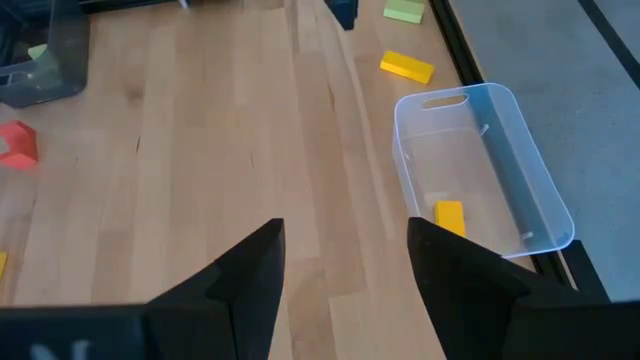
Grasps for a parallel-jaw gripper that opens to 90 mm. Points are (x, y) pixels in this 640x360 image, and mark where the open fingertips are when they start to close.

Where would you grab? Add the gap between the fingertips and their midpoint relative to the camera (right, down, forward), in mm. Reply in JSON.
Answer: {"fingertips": [[399, 87], [414, 52]], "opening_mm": 70, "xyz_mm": [133, -165, 484]}

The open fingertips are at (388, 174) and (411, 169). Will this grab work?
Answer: Yes

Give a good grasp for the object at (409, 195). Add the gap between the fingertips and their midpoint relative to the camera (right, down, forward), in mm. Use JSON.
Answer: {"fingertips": [[390, 177], [411, 172]], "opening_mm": 27, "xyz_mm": [100, -6, 396]}

